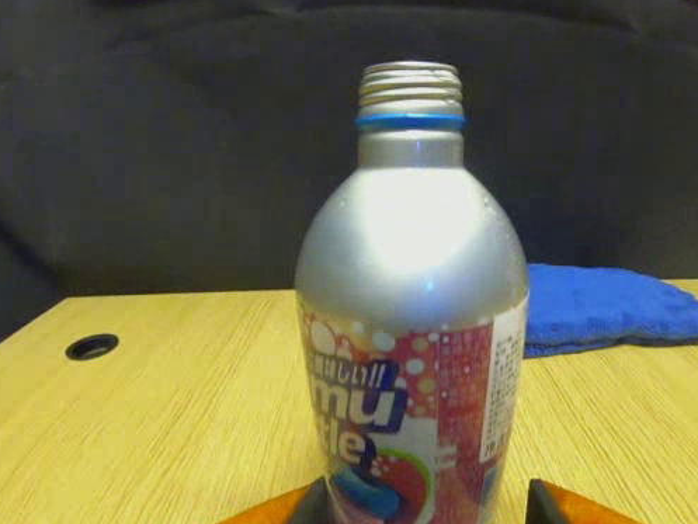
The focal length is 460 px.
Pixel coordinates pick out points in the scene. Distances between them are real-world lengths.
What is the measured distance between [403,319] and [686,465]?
208 mm

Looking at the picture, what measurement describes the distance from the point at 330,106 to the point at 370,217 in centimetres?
31.4

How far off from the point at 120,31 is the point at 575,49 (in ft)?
1.419

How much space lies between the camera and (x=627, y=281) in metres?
0.375

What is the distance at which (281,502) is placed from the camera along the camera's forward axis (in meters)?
0.125

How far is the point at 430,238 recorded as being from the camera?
0.098m

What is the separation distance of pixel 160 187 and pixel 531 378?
1.276 ft

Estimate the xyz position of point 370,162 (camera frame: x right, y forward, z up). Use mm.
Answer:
(5, 110, 29)

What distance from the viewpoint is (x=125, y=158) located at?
0.407 m

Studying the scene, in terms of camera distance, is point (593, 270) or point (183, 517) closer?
point (183, 517)

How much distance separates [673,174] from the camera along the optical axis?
0.383 m

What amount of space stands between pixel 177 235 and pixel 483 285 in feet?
1.344

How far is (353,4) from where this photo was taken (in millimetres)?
333

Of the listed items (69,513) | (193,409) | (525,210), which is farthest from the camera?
(525,210)

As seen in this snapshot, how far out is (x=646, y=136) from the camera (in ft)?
1.215

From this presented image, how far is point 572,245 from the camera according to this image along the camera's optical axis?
0.435m

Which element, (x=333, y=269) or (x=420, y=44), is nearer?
(x=333, y=269)

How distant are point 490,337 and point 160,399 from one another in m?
0.262

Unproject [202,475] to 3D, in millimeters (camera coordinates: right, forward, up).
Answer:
(-82, 204, -124)

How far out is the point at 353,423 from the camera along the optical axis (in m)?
0.107

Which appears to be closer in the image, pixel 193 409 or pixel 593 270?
pixel 193 409

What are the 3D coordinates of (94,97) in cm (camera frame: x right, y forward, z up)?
(-26.3, 37.6, 19.4)

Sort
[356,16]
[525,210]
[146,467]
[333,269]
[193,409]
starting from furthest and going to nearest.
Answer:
[525,210] → [356,16] → [193,409] → [146,467] → [333,269]
